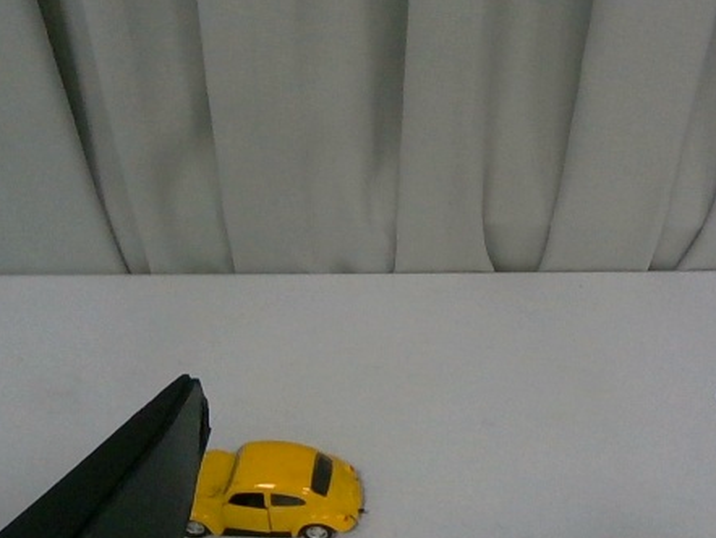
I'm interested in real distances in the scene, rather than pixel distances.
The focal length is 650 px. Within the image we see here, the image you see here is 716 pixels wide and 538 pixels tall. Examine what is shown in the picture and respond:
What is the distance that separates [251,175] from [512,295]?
0.246m

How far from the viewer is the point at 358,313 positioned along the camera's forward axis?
1.801 feet

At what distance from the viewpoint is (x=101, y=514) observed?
77 mm

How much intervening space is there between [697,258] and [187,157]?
0.454 m

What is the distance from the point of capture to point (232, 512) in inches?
14.37

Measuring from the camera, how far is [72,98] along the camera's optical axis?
510mm

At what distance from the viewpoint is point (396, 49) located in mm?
462

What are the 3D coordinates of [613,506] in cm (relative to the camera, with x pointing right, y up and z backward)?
(15.3, -14.2, -38.6)

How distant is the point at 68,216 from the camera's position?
0.563 meters

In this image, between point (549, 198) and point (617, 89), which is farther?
point (549, 198)

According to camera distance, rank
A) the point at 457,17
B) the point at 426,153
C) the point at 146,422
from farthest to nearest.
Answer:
the point at 426,153 → the point at 457,17 → the point at 146,422

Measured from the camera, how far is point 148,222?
0.561 m

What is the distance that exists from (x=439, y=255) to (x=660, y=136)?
0.204 metres

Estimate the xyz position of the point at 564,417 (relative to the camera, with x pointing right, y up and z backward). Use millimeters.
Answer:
(144, -103, -448)

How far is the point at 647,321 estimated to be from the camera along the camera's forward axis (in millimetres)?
529

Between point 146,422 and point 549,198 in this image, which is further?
point 549,198

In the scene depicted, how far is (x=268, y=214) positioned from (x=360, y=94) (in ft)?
0.446

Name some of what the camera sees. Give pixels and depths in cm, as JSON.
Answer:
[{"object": "toy", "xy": [274, 490], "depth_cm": 35.7}]
